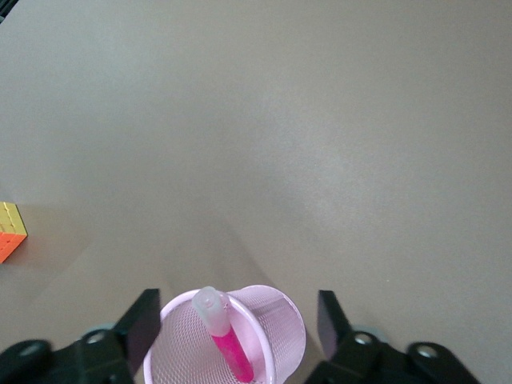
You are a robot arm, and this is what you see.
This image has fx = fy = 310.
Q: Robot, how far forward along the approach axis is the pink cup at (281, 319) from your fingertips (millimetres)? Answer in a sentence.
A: The along-axis distance from the fingertips to the pink cup at (281, 319) works out to 55 millimetres.
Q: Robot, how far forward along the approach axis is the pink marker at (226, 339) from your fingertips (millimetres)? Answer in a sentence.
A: The along-axis distance from the fingertips to the pink marker at (226, 339) works out to 35 millimetres.
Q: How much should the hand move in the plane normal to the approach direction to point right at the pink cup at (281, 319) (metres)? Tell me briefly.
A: The gripper should go 0.027 metres right and 0.032 metres down.
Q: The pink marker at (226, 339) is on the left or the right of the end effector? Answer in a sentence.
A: In the photo, the pink marker at (226, 339) is found to the left of the gripper.
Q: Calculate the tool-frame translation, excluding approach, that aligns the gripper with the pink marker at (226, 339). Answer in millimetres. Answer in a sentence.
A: It's 11 millimetres left and 36 millimetres down in the gripper's frame.
